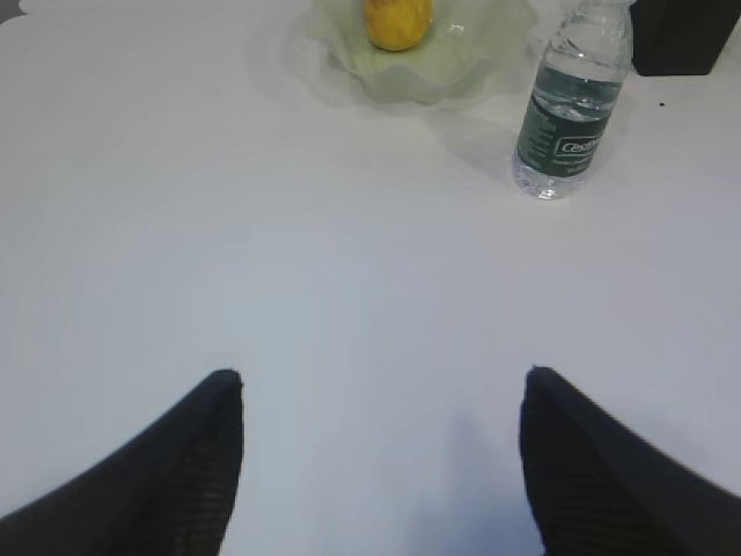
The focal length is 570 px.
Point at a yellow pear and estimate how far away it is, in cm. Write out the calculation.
Location: (397, 23)
Opposite edges: (366, 25), (428, 25)
Span in pixels = 428 − 366 = 62 px
Physical span ≈ 6.3 cm
Depth = focal length × physical span / span in pixels = 570 × 6.3 / 62 = 57.9 cm
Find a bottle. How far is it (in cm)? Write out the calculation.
Location: (585, 64)
Opposite edges: (536, 79), (611, 108)
Span in pixels = √((611 − 536)² + (108 − 79)²) = 80 px
Physical span ≈ 5.6 cm
Depth = focal length × physical span / span in pixels = 570 × 5.6 / 80 = 39.9 cm
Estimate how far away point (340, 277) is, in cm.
41.3
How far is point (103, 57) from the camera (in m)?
0.57
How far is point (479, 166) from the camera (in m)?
0.49
